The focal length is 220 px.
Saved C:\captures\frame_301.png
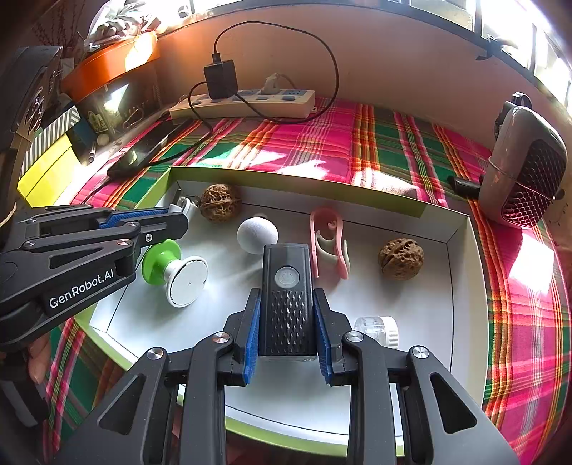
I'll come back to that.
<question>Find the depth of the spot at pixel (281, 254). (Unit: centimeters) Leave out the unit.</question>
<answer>12.2</answer>
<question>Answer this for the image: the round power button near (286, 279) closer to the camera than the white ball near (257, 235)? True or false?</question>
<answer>True.</answer>
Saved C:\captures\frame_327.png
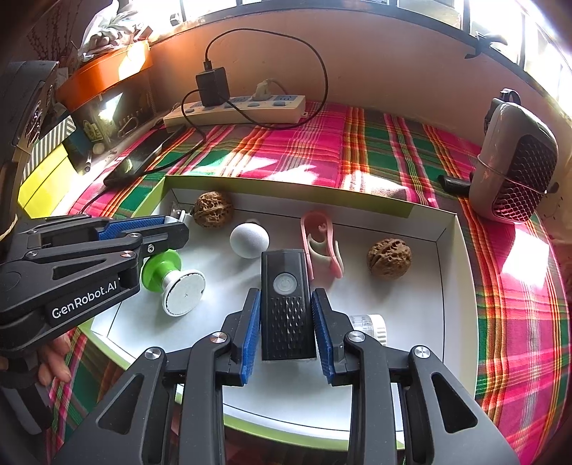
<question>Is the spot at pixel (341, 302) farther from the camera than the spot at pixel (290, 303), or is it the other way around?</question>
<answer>spot at pixel (341, 302)</answer>
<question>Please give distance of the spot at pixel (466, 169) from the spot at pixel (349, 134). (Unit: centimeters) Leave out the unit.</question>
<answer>18.3</answer>
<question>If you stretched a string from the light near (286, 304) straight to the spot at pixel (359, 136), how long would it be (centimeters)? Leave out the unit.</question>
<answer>25.4</answer>
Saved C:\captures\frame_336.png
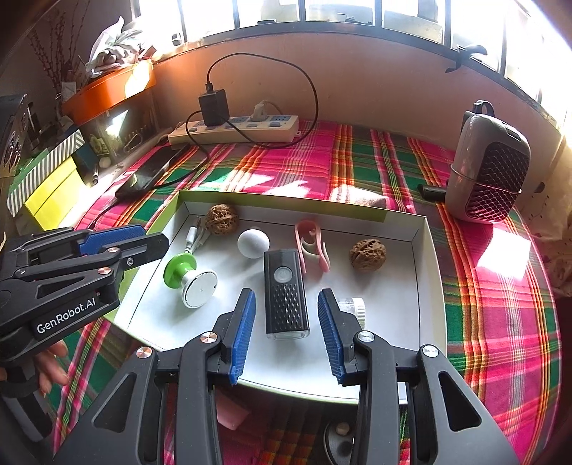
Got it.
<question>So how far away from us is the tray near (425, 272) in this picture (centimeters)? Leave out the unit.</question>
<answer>14.9</answer>
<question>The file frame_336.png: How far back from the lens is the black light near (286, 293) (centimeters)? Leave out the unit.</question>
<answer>14.2</answer>
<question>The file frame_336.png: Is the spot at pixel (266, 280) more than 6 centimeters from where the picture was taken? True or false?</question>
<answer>True.</answer>
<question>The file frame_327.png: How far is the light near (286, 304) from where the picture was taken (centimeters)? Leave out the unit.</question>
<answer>11.0</answer>
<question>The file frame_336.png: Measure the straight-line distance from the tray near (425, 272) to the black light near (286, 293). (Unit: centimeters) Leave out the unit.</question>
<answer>11.3</answer>
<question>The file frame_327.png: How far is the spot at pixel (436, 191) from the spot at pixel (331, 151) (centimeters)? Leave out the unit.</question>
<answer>13.0</answer>
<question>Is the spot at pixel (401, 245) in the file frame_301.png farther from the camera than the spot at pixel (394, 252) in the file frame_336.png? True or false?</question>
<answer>False.</answer>
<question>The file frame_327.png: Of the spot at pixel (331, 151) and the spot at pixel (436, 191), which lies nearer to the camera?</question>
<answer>spot at pixel (436, 191)</answer>
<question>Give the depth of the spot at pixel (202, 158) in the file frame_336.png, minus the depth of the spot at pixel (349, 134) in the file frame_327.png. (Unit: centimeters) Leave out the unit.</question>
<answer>6.1</answer>
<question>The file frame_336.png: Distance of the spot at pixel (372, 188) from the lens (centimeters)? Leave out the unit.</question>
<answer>24.9</answer>
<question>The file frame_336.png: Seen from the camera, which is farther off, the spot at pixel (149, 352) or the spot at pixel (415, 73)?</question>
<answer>spot at pixel (415, 73)</answer>
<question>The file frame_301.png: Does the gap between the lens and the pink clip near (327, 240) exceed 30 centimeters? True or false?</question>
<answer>False.</answer>
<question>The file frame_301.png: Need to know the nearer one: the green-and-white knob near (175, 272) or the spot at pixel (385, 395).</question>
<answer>spot at pixel (385, 395)</answer>
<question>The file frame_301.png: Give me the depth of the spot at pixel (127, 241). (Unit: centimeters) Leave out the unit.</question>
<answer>8.2</answer>
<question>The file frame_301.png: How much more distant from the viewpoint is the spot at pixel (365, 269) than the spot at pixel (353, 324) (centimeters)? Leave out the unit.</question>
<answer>2.0</answer>
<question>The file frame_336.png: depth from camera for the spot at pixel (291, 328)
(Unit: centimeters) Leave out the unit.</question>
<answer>12.6</answer>
